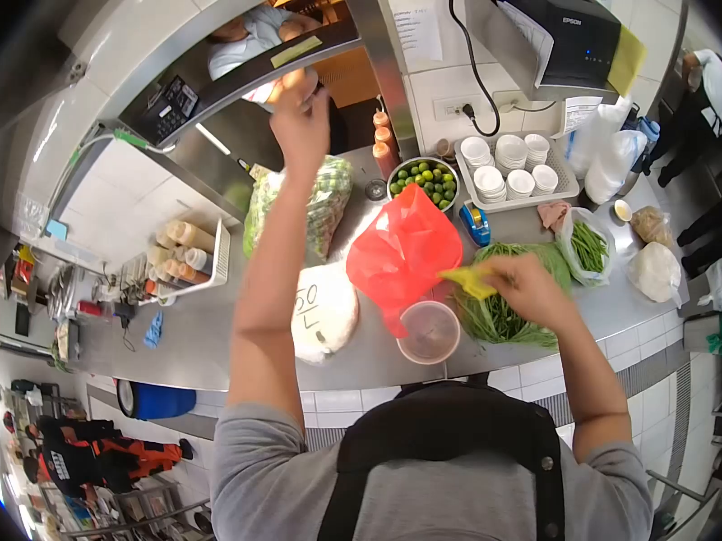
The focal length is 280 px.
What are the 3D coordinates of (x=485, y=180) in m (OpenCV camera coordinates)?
(0.317, -0.233, 0.634)

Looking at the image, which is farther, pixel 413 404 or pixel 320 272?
pixel 320 272

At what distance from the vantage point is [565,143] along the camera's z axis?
1.894 feet

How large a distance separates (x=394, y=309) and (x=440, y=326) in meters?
0.135

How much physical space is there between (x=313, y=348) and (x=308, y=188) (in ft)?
1.534

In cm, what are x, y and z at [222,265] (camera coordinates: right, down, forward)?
(-45.7, -1.8, 83.8)

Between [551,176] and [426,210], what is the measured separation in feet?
1.325

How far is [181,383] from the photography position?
0.942 m

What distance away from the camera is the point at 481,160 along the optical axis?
2.149 ft

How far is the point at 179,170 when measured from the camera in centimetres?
62.8

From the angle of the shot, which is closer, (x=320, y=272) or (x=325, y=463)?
(x=325, y=463)

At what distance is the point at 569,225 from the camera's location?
1.661 feet

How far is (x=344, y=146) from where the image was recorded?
5.012 ft

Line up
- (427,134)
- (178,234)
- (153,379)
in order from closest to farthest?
(427,134), (178,234), (153,379)

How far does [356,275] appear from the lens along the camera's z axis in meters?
0.572

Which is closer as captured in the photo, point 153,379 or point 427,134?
point 427,134

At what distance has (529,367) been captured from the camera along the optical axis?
126.0 centimetres

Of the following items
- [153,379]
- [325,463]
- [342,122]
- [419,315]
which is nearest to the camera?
[325,463]

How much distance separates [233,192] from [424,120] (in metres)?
0.660

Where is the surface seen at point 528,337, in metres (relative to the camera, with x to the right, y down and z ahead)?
(0.365, 0.145, 0.514)

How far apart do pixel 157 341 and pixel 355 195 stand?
1024 mm

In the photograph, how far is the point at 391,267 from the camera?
23.47 inches

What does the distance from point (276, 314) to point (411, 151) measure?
1.919 ft
